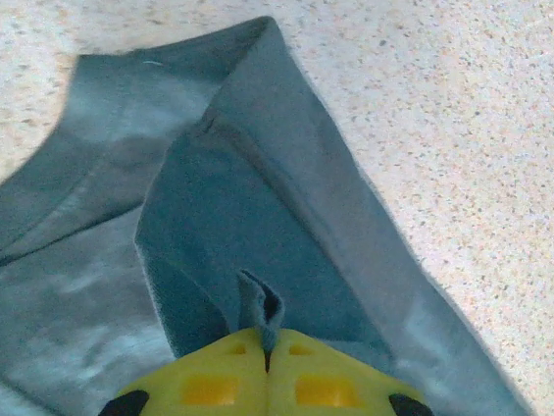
From the lens, the surface at (241, 359) is about 7 centimeters away.
Of the surface at (468, 63) and the surface at (143, 131), the shallower in depth is the surface at (143, 131).
Out of the surface at (447, 238) and the surface at (177, 231), the one further from the camera is the surface at (447, 238).
Between the surface at (241, 359) and the surface at (468, 63), the distance is 29 centimeters.
